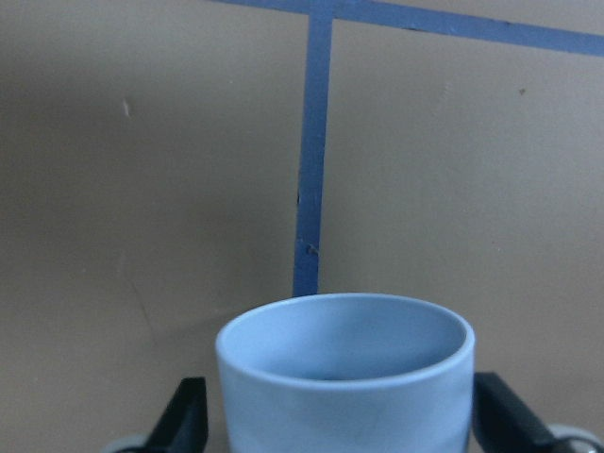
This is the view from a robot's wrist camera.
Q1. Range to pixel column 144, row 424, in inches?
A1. 6.8 inches

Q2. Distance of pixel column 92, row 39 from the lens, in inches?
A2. 6.7 inches

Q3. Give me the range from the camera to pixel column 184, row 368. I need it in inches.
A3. 6.8 inches

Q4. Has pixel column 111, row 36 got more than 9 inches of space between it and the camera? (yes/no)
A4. No

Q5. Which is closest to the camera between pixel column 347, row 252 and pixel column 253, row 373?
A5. Pixel column 253, row 373

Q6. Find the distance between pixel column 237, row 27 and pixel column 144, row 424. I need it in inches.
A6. 6.4 inches

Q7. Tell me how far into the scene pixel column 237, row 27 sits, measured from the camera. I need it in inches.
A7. 7.0 inches

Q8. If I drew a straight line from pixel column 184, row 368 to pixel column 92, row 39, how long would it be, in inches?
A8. 5.3 inches

